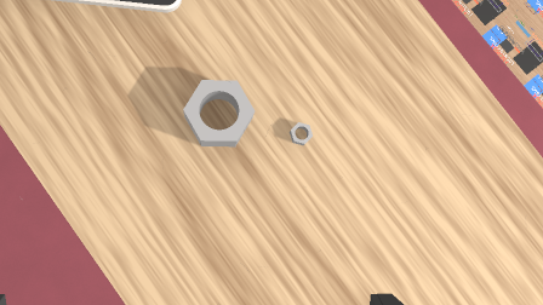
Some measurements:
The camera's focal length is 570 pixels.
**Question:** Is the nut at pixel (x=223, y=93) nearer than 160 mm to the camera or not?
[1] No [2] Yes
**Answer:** [1]

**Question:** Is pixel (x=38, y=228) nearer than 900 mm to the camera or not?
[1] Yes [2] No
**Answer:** [1]

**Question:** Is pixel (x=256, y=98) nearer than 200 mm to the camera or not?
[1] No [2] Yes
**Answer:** [1]

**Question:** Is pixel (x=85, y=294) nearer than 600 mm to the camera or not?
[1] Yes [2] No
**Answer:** [1]

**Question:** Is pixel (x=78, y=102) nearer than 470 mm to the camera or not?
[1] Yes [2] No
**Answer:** [1]

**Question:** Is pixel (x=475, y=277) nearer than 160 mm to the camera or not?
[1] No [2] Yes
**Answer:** [1]

